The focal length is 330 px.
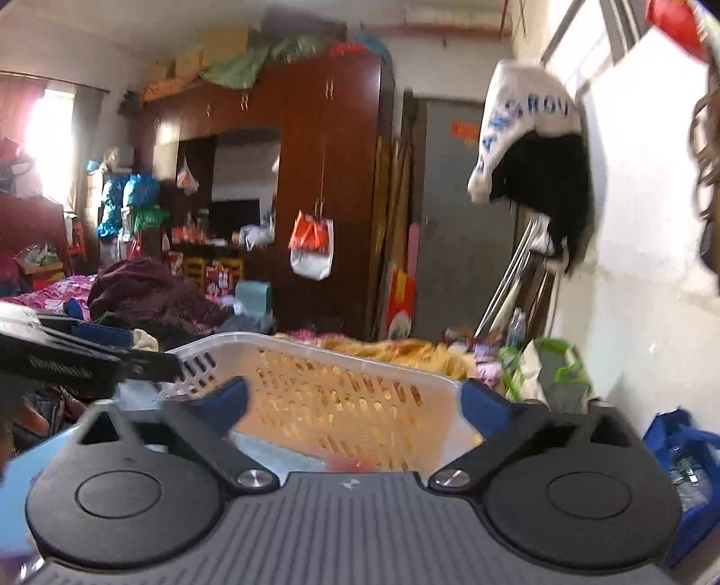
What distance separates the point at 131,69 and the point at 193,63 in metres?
1.11

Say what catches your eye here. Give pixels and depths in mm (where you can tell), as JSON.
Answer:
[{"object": "blue bag", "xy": [684, 449]}, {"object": "green bag", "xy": [558, 378], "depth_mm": 639}, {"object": "basket", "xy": [324, 360], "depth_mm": 332}, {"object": "dark wardrobe", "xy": [324, 158], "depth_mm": 2362}]

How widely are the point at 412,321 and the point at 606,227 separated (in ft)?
6.37

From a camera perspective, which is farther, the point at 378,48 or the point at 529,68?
the point at 378,48

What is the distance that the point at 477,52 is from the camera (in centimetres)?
227.7

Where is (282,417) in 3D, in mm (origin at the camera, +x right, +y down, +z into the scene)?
(-79, 128, 344)

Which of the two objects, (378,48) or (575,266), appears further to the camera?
(378,48)

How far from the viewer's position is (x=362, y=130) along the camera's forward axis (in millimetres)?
2250

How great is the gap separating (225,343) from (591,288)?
1149 mm

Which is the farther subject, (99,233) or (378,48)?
(99,233)

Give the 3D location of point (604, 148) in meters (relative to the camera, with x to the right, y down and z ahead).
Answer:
(0.850, -0.519, 0.826)

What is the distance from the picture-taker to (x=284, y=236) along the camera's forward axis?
2.57 m

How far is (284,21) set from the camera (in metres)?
2.15

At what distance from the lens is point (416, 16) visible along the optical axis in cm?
221.4

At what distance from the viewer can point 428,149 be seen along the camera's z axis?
2.45 m

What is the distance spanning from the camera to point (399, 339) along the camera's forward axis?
2.64 metres

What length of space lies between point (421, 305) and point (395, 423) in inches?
97.22

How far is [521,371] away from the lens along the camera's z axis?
0.73m
